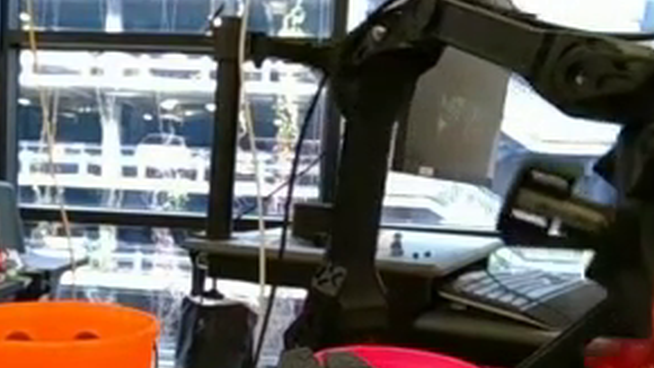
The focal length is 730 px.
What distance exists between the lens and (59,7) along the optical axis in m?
3.342

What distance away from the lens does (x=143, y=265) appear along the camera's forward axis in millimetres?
3406

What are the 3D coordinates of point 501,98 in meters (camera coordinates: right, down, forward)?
(0.339, -0.165, 1.535)

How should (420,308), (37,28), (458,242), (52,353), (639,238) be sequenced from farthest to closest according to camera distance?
1. (37,28)
2. (458,242)
3. (420,308)
4. (52,353)
5. (639,238)

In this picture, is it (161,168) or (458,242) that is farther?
(161,168)

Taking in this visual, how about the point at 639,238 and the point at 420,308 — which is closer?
the point at 639,238

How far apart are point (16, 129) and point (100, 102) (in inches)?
16.45

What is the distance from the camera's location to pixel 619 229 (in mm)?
426

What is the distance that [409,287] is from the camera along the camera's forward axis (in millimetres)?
1115

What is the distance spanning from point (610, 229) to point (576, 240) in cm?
2.2

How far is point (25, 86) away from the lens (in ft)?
10.920

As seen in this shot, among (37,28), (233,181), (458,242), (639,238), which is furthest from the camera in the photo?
(37,28)

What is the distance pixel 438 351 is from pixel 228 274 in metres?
0.374

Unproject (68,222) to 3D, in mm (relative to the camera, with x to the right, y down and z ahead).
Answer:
(-1238, 180, 3374)

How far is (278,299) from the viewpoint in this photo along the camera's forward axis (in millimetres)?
1184

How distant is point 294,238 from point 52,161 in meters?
2.309

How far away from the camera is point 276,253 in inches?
46.95

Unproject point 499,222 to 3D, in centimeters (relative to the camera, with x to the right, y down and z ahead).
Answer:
(10.2, 2.4, 45.9)

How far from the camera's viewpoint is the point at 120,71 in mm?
3380

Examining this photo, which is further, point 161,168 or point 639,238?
point 161,168

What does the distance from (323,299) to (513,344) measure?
425mm

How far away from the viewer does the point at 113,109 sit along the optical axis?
133.30 inches

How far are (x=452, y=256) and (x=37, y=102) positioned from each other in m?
2.644
